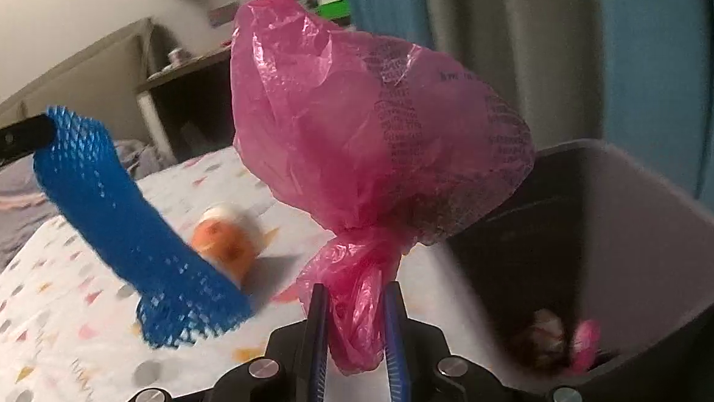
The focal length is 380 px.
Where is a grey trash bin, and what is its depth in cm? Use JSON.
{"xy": [661, 234], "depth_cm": 25.4}
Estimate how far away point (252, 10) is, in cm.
11.7
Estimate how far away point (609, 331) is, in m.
0.354
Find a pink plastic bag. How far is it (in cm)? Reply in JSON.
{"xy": [370, 130], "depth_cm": 11.3}
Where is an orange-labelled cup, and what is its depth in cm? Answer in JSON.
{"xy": [227, 243], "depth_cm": 31.8}
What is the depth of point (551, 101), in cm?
38.0
